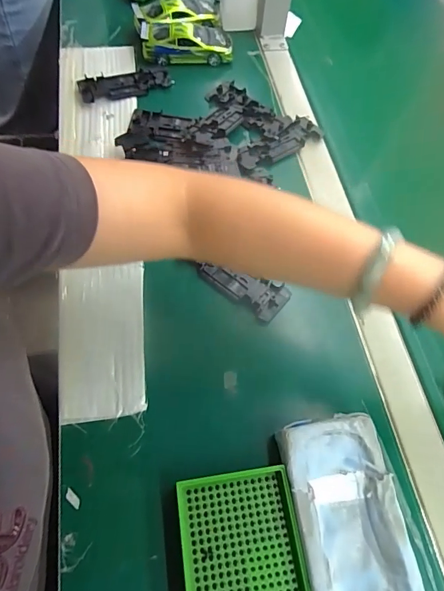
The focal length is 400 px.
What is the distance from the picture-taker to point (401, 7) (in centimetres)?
86.5

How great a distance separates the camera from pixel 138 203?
27.1cm

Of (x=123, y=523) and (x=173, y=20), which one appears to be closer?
(x=123, y=523)

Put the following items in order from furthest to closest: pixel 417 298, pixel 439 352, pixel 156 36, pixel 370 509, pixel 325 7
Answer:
pixel 325 7
pixel 156 36
pixel 439 352
pixel 370 509
pixel 417 298

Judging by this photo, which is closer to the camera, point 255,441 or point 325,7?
point 255,441

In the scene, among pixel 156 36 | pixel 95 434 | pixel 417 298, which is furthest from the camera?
pixel 156 36

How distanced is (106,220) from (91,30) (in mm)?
532

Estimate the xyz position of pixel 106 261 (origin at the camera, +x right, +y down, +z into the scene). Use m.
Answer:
(-0.086, -0.026, 0.299)

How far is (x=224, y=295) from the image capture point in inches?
16.73

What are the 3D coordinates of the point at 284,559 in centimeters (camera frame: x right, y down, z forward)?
(4.9, 20.5, 31.0)

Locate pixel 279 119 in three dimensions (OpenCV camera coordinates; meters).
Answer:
(0.076, -0.231, 0.524)

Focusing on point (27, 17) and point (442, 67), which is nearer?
point (27, 17)

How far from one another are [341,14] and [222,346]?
888mm

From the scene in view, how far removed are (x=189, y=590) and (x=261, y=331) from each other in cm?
23.1

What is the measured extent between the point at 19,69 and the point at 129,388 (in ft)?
2.239

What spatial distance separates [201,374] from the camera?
0.427m

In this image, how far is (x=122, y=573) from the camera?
1.027 feet

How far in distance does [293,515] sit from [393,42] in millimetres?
1062

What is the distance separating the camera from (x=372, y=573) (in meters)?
0.304

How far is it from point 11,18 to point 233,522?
32.52 inches

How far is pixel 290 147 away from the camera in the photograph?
0.514 m

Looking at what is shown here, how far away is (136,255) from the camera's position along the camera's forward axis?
0.995 ft

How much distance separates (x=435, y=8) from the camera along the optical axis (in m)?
0.853
